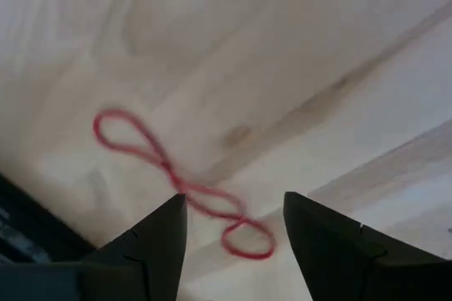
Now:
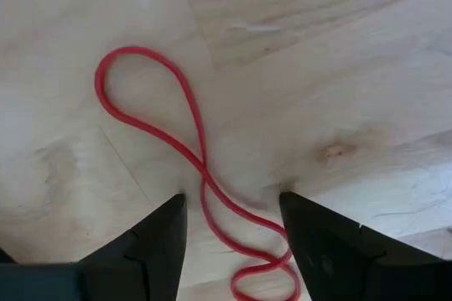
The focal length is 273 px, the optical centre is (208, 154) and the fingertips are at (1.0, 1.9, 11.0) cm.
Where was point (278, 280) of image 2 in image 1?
[252, 236]
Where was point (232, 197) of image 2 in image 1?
[195, 180]
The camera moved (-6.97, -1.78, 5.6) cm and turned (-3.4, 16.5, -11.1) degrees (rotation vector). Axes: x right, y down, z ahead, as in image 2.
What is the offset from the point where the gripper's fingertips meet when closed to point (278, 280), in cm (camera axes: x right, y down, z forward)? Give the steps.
In image 1: (252, 236)
Lens distortion: small
Corrected for the turn = (252, 236) rotated by (3.4, -16.5, 11.1) degrees = (158, 218)
Shift in x = 158 - 278 = -120 px
Pixels from centre = 158 - 208 = -50 px
Depth = (focal length * move right - pixels from centre * move ahead) / shift = (273 * (-6.97) - (-50) * 5.6) / (-120) = (-1902.81 - (-280)) / (-120) = -1622.81 / (-120) = 13.5 cm
Right of the camera = (x - centre x) * depth / focal length = (278 - 208) * 13.5 / 273 = 3.5 cm
Down from the camera = (y - centre y) * depth / focal length = (280 - 154) * 13.5 / 273 = 6.2 cm
Offset = (right, down, depth) - fingertips = (3.5, 6.2, 13.5) - (1.0, 1.9, 11.0) = (2.5, 4.3, 2.5) cm
Would closing now pinch that exact spot? no
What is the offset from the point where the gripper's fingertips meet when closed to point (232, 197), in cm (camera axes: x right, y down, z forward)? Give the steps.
In image 1: (195, 180)
Lens distortion: small
Corrected for the turn = (195, 180) rotated by (3.4, -16.5, 11.1) degrees = (110, 154)
Shift in x = 110 - 232 = -122 px
Pixels from centre = 110 - 208 = -98 px
Depth = (focal length * move right - pixels from centre * move ahead) / shift = (273 * (-6.97) - (-98) * 5.6) / (-122) = (-1902.81 - (-548.8)) / (-122) = -1354.01 / (-122) = 11.1 cm
Right of the camera = (x - centre x) * depth / focal length = (232 - 208) * 11.1 / 273 = 1.0 cm
Down from the camera = (y - centre y) * depth / focal length = (197 - 154) * 11.1 / 273 = 1.7 cm
Offset = (right, down, depth) - fingertips = (1.0, 1.7, 11.1) - (1.0, 1.9, 11.0) = (0.0, -0.2, 0.1) cm
Would closing now pinch that exact spot? yes
